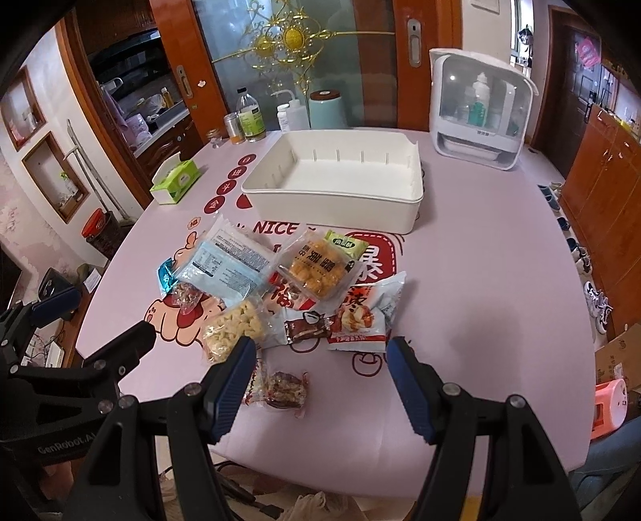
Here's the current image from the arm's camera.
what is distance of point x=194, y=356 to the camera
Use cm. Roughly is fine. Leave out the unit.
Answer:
33
